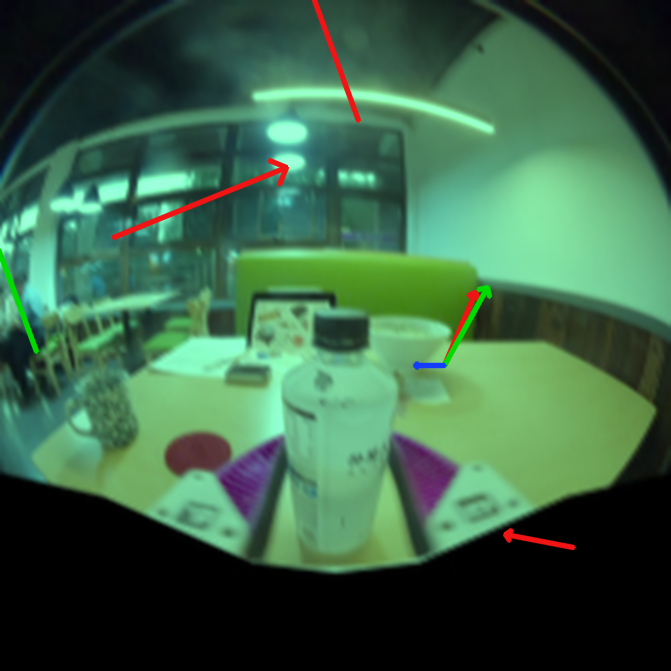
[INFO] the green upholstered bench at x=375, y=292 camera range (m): 1.25
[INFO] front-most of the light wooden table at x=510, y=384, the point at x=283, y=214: light wooden table at x=510, y=384
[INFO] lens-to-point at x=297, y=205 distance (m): 2.71
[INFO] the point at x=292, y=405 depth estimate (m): 0.11
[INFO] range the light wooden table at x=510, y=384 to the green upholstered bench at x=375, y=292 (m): 0.86
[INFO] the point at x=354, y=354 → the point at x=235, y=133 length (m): 3.49
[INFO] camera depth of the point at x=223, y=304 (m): 2.62
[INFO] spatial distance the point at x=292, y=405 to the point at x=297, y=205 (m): 3.04
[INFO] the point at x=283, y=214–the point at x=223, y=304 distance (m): 1.21
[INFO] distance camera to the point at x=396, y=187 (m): 2.83
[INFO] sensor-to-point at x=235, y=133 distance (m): 2.26
